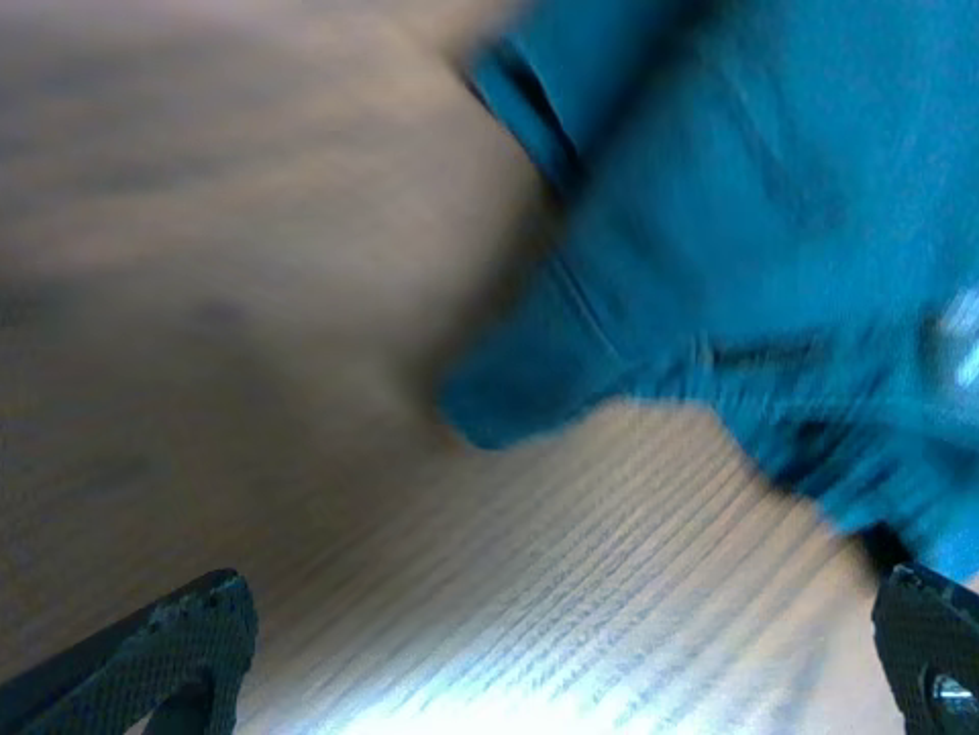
1. Based on this wrist cam shot, is the navy cloth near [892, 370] left of where the TCP is now?
nope
2. fingertips to the navy cloth, forward component along the tool axis only?
11.5 centimetres
